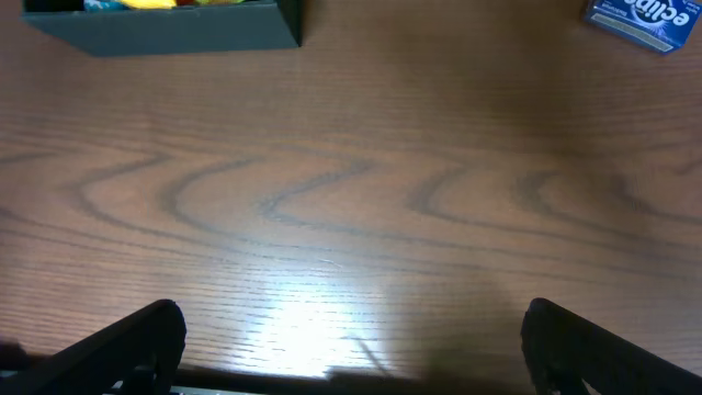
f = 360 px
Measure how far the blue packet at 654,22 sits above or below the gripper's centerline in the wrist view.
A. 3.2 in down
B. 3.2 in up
B.
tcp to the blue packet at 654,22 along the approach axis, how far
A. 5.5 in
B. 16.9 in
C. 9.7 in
C.
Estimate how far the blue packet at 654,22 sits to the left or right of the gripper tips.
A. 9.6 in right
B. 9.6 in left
A.
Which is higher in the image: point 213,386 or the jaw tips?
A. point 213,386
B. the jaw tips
B.
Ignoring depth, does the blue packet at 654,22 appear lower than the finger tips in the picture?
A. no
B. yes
A.
